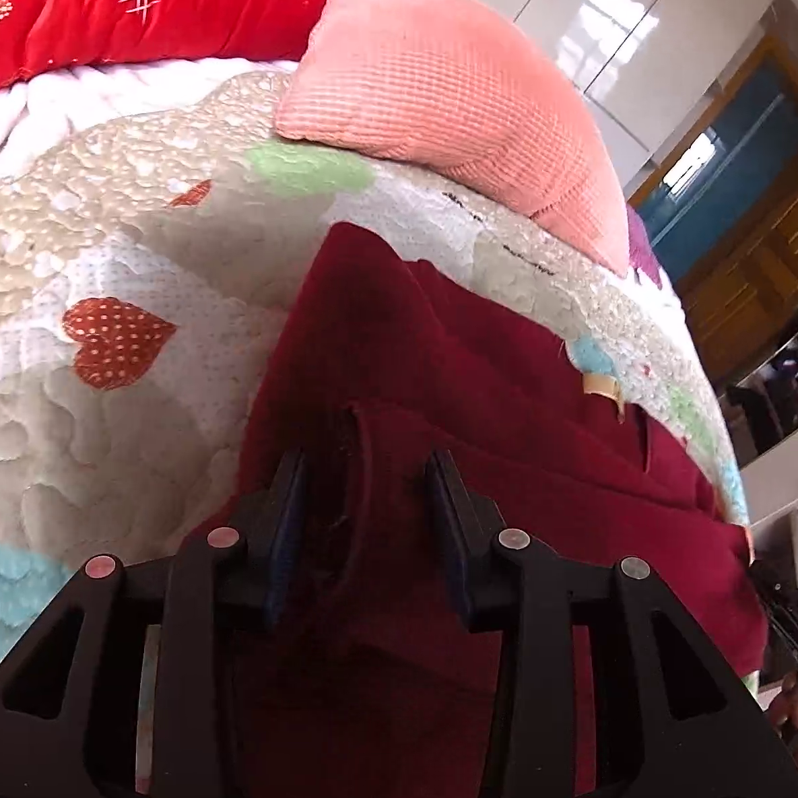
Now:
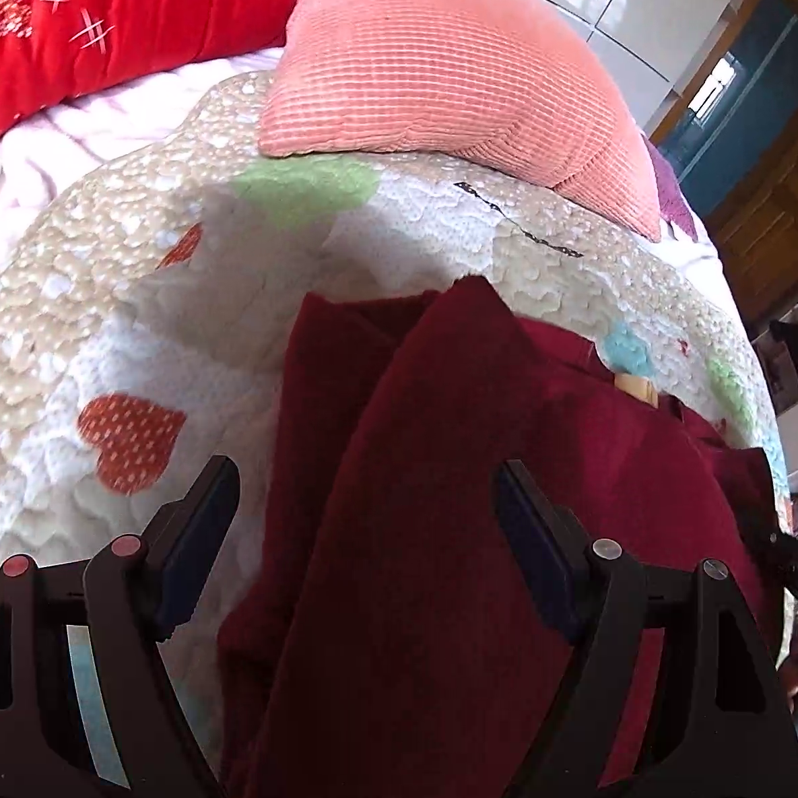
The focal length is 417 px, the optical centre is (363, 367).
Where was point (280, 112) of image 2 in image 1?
[299, 98]
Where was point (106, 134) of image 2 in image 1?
[128, 97]
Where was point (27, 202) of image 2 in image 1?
[48, 133]
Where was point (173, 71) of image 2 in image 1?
[195, 60]
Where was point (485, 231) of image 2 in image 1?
[467, 235]
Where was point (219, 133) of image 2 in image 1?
[234, 113]
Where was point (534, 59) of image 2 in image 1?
[528, 91]
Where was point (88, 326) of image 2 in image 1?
[91, 237]
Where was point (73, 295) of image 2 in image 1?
[80, 212]
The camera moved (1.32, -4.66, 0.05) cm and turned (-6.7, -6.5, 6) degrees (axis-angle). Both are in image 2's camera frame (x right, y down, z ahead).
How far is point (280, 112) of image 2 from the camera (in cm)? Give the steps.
Same point in image 1: (299, 98)
Lens distortion: too large to triangulate
Depth by eye: about 21.8 cm
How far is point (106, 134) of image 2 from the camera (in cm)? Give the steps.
Same point in image 1: (128, 97)
Lens distortion: too large to triangulate
Depth by eye: about 24.0 cm
